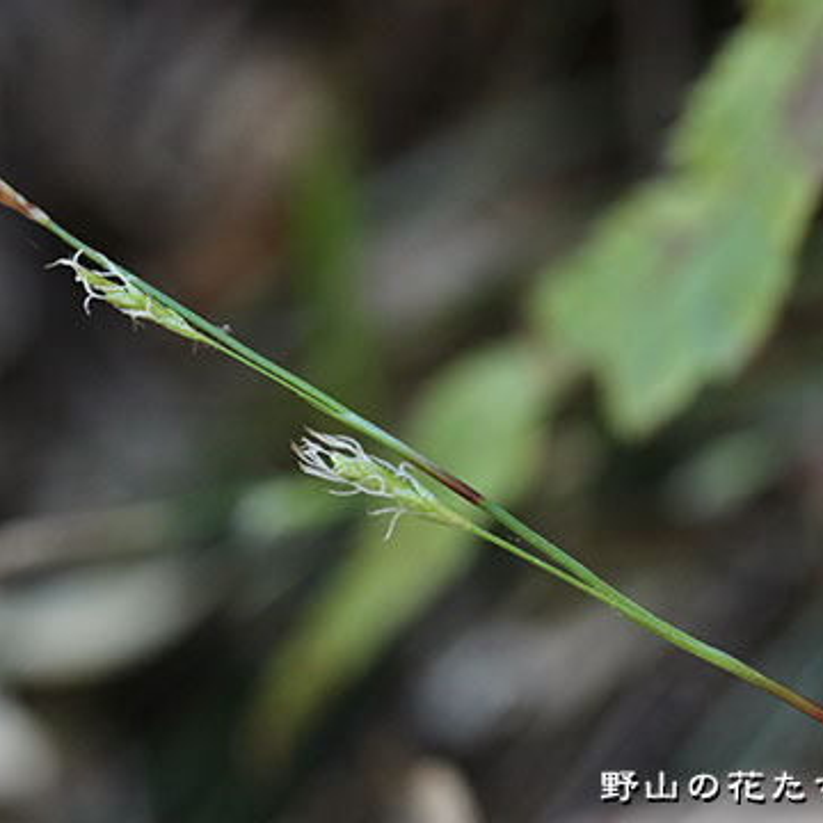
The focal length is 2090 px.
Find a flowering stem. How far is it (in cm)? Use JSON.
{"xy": [485, 506], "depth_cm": 11.2}
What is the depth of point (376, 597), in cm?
18.9
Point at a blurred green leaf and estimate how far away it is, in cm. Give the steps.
Location: (419, 554)
Edge pixels: (259, 755), (533, 353)
Size in the image = √((533 − 259)² + (755 − 353)²) = 486 px
True size ≈ 4.5 cm
Distance from the camera = focal length × true size ÷ size in the image = 2090 × 4.5 ÷ 486 = 19.4 cm
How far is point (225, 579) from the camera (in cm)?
22.7
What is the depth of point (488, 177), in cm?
26.6
